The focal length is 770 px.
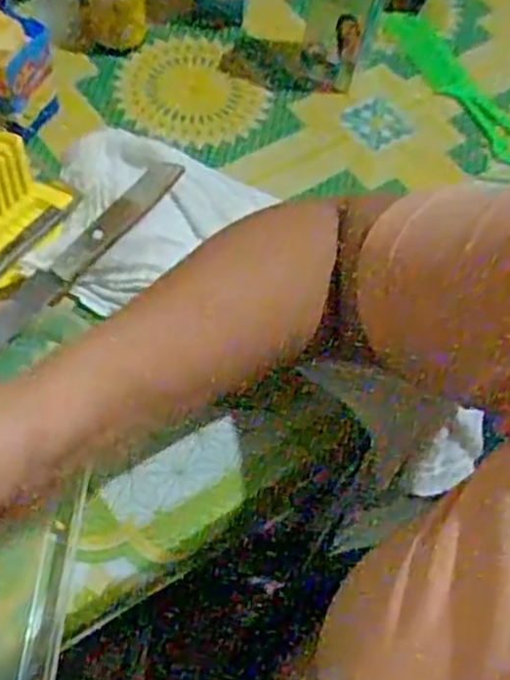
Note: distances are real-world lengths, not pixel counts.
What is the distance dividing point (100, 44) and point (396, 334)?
13.47 inches

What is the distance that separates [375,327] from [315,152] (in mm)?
207

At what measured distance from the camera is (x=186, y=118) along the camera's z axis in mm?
572

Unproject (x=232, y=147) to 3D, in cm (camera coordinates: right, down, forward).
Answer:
(-1.7, -13.6, 57.3)

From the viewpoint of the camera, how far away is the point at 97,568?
0.389 m

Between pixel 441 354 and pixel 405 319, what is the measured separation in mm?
26

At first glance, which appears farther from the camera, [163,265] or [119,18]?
[119,18]

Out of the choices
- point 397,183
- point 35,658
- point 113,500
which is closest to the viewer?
point 35,658

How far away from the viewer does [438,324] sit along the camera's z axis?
0.409 meters

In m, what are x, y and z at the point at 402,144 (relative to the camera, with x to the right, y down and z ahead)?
(0.105, -0.139, 0.586)

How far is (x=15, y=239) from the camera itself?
48.0cm

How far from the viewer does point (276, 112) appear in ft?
1.916

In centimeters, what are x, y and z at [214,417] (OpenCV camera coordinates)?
(-2.3, 4.4, 43.3)

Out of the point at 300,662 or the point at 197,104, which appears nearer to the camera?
the point at 300,662

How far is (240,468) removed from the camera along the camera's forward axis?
43.0 centimetres

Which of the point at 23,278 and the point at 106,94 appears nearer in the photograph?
the point at 23,278

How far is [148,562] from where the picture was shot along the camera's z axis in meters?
0.398

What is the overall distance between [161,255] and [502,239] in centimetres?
19.8

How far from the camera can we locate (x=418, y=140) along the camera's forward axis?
1.929ft

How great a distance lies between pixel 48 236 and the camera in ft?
1.588

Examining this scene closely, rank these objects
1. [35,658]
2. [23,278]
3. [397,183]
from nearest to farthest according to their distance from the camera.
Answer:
1. [35,658]
2. [23,278]
3. [397,183]

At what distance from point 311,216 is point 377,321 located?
0.214ft

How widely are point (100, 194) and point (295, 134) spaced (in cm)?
15.7
